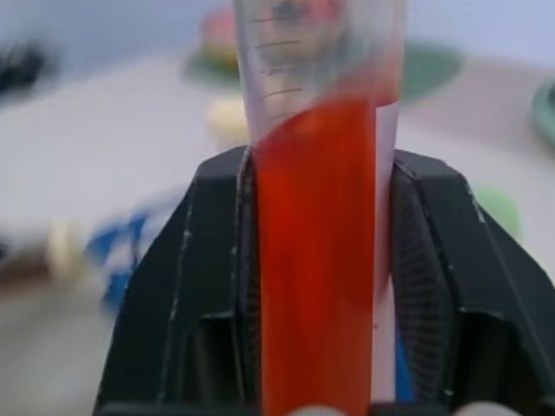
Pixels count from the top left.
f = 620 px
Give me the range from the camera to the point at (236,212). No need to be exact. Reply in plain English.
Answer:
It's about 82 mm away.
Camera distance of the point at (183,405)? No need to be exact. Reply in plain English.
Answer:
Roughly 62 mm from the viewpoint.
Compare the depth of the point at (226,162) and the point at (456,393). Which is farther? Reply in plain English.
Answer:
The point at (226,162) is the farther one.
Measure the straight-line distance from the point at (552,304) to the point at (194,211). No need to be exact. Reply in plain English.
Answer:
They're about 45 mm apart.
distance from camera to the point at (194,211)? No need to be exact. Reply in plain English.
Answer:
The depth is 83 mm.
